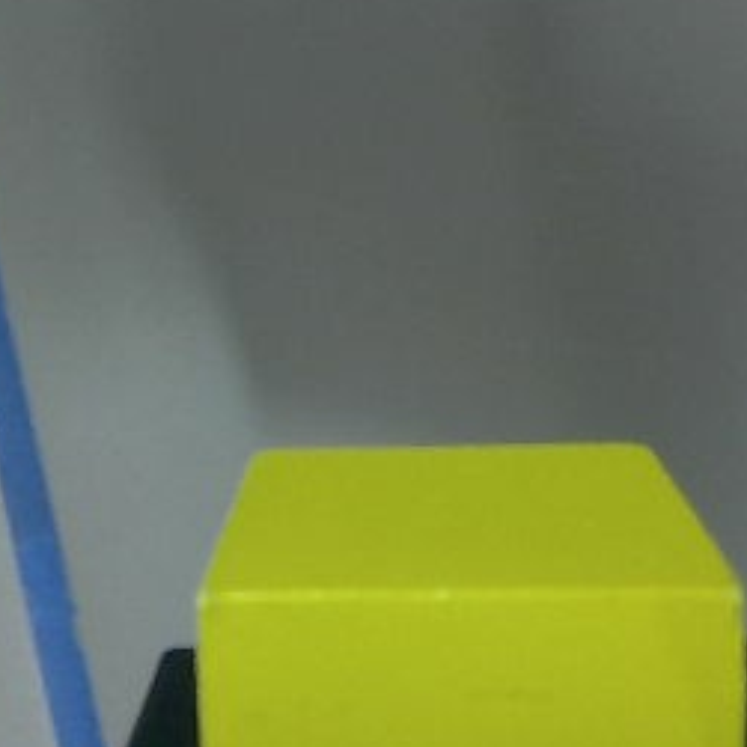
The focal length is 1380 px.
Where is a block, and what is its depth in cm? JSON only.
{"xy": [474, 647], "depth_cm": 13.0}
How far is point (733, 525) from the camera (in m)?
0.283
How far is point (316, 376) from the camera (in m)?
0.284
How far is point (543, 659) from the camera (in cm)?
13.0
